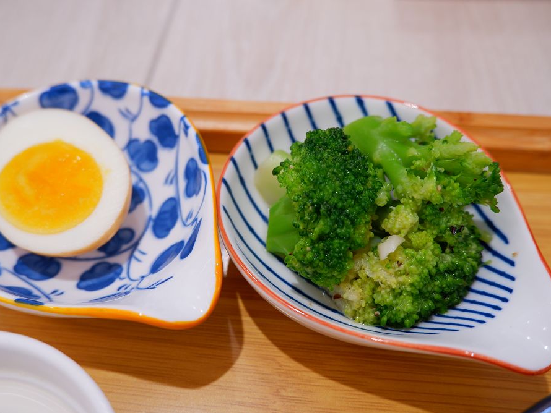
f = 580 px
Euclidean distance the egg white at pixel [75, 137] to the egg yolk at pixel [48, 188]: 2.0 cm
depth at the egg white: 19.5 cm
